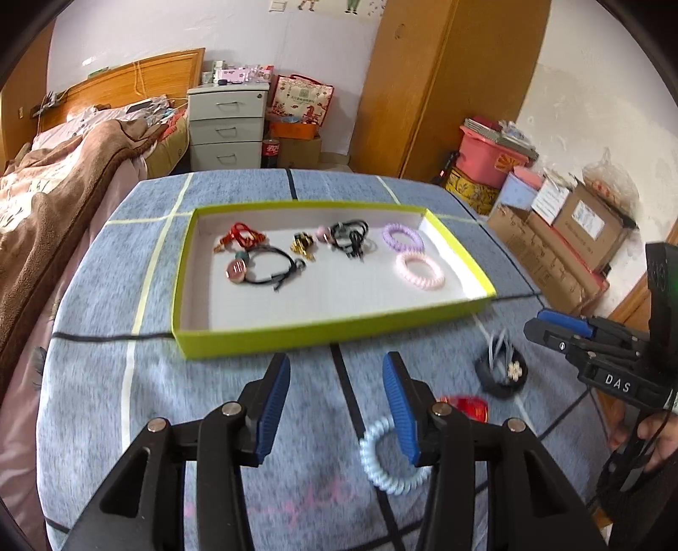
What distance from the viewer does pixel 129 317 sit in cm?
16.4

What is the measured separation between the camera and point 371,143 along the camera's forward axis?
1300 mm

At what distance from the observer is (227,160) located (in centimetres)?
114.5

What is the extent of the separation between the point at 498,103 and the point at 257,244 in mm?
1298

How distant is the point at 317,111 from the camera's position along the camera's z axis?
130.1 cm

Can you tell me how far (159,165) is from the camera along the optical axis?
763 millimetres

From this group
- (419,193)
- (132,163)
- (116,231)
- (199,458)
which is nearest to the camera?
(199,458)

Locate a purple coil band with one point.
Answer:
(403,236)

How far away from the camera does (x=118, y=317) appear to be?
6.28 inches

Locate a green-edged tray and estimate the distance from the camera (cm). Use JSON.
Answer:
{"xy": [297, 329], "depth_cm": 15.9}

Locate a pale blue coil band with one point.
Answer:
(373,462)

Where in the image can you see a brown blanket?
(55, 182)

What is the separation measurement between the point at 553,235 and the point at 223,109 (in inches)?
57.99

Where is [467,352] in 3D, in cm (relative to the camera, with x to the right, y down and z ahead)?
(11.9, 5.5, 21.0)

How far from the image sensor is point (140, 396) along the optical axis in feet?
0.42

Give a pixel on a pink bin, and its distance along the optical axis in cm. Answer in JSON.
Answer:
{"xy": [487, 155], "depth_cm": 82.1}

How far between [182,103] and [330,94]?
2.914 feet

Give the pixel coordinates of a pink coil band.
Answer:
[420,271]

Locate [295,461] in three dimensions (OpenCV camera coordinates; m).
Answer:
(-0.024, 0.101, 0.131)

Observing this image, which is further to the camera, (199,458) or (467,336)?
(467,336)

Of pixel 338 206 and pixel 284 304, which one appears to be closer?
pixel 284 304

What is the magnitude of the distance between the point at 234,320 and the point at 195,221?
4.59 inches

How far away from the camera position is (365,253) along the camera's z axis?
27.0 cm
